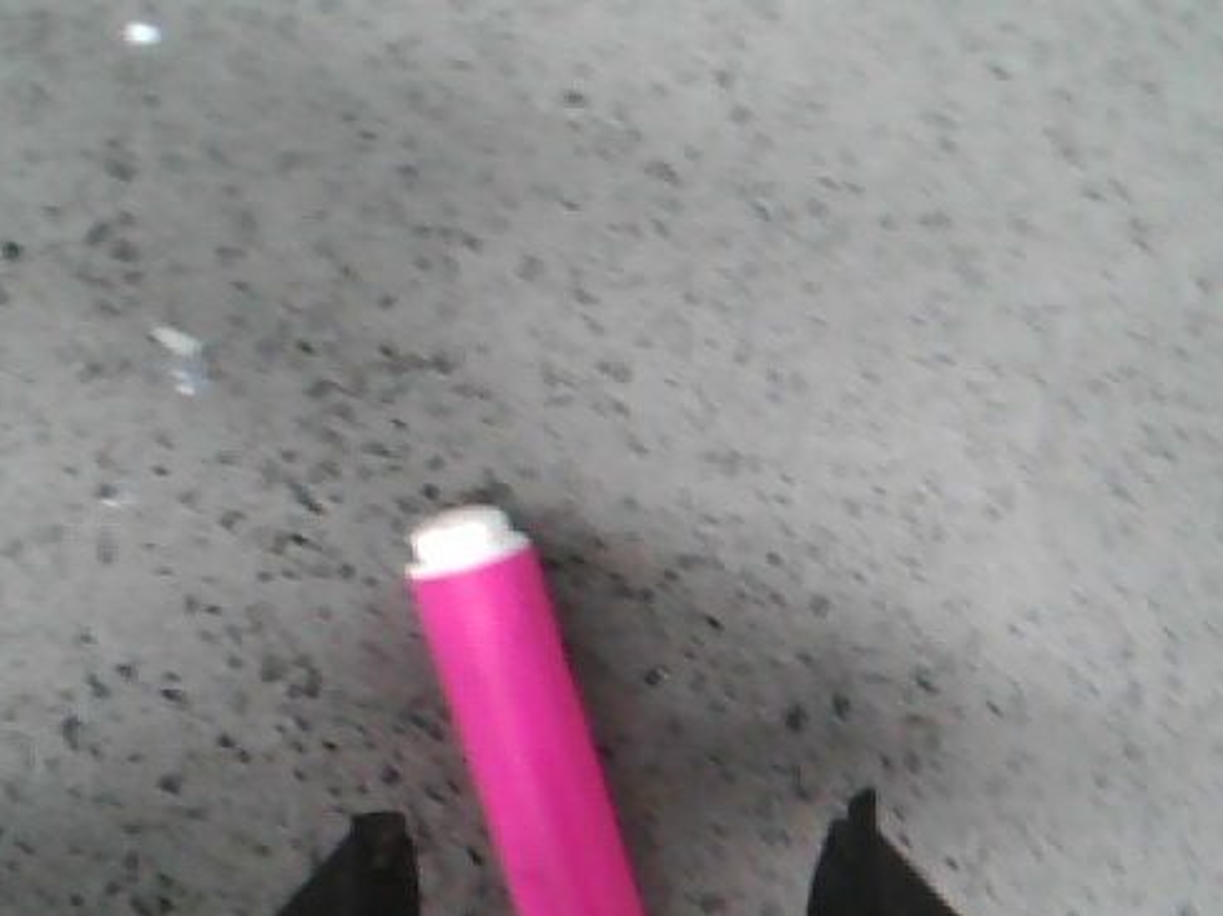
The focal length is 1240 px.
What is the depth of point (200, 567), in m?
0.152
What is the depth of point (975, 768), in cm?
19.0
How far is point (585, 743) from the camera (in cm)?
15.7
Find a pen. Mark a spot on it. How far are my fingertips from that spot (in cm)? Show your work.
Where the fingertips would meet: at (621, 906), depth: about 11.6 cm
Pen: at (547, 829), depth: about 15.3 cm
Ahead = object depth - fingertip depth = 15.3 - 11.6 = 3.7 cm
Right of the fingertips: about -0.9 cm
Down from the fingertips: about 0.1 cm
Straight-line distance = sqrt(ahead^2 + right^2 + down^2) = sqrt(3.7^2 + (-0.9)^2 + 0.1^2) = 3.8 cm
